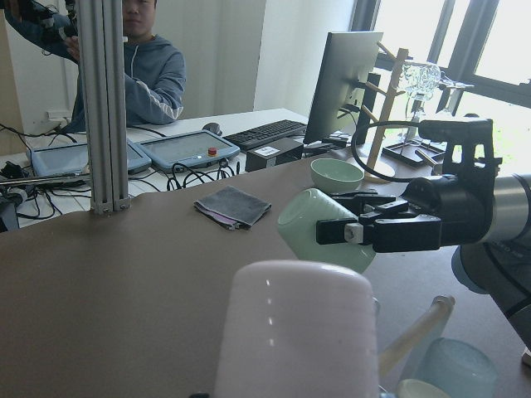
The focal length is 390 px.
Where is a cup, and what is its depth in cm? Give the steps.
Position in the image: (299, 332)
Edge pixels: (224, 329), (375, 329)
Span in the image = 375 − 224 = 151 px
True span ≈ 5.4 cm
Distance from the camera = focal length × true span / span in the image = 390 × 5.4 / 151 = 13.9 cm
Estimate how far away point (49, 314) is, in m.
0.518
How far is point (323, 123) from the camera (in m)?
1.206
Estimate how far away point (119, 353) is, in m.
0.481
